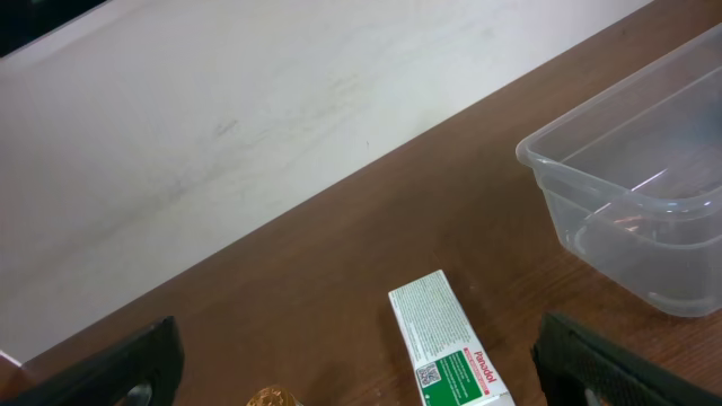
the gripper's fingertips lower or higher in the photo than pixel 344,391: higher
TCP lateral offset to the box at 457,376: 2.4 in to the right
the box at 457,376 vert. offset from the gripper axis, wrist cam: 5.0 in down
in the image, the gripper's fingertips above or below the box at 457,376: above
